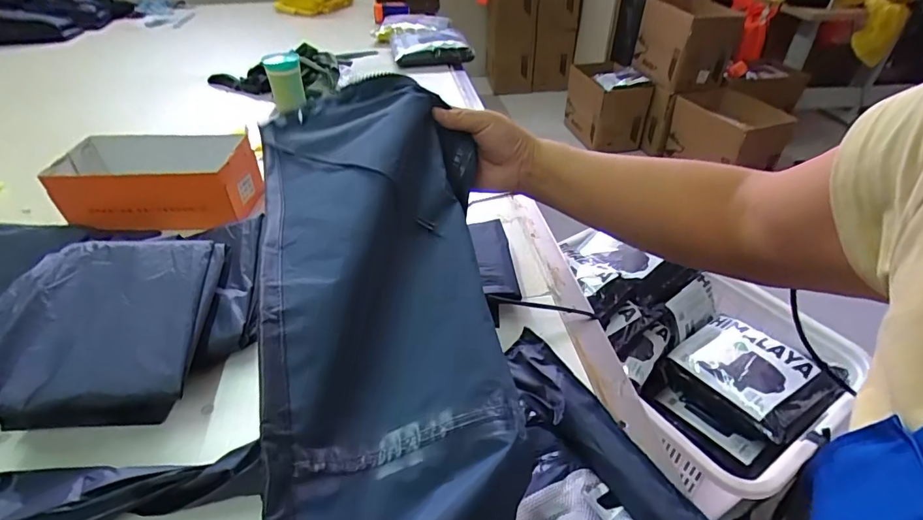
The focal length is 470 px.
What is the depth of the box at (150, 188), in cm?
83.5
